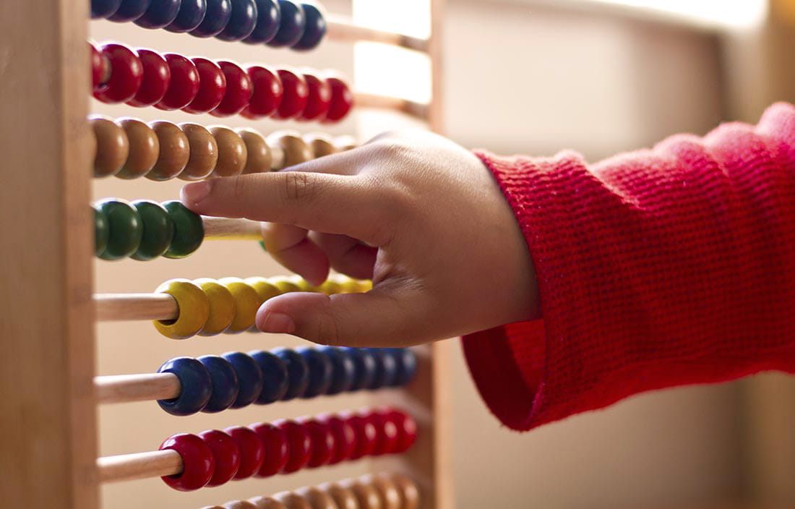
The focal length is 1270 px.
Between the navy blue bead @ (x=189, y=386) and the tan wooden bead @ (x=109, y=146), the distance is four inches.
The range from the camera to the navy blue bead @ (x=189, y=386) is eighteen inches.
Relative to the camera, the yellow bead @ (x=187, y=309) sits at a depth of eighteen inches.
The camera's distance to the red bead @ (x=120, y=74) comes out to seventeen inches.
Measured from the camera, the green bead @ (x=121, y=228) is seventeen inches away.
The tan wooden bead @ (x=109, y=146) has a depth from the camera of seventeen inches.
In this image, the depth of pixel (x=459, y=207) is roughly eighteen inches.
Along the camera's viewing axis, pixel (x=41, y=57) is sixteen inches out.
